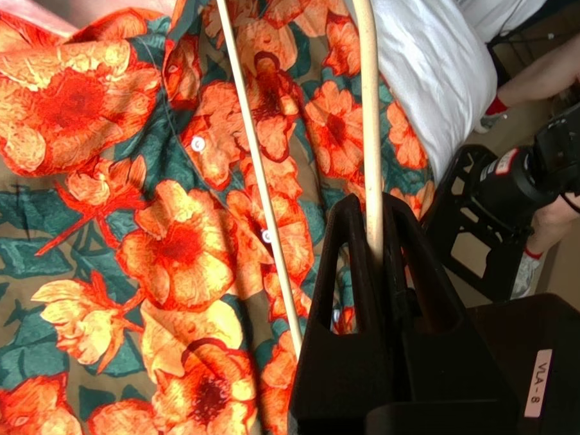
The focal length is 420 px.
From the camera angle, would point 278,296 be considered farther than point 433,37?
No

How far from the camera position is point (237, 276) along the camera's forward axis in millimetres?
373

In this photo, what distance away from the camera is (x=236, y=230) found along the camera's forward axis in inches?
14.97

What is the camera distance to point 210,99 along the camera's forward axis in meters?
0.381

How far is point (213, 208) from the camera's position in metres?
0.367

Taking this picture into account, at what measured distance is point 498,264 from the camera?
1.754ft

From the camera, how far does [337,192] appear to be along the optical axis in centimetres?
44.7

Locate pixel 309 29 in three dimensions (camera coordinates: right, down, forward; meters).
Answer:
(0.020, -0.188, 0.420)

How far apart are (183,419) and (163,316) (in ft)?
0.265

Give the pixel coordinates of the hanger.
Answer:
(371, 118)

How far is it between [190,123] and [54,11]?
0.408 feet

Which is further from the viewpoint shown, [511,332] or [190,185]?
[190,185]

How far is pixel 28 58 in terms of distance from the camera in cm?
31.8

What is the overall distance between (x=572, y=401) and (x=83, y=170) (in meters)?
0.351

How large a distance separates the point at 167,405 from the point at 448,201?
1.330ft

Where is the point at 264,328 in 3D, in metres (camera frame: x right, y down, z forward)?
(-0.024, 0.101, 0.381)

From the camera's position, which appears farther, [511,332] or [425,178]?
[425,178]

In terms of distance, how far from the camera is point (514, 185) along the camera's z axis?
480mm
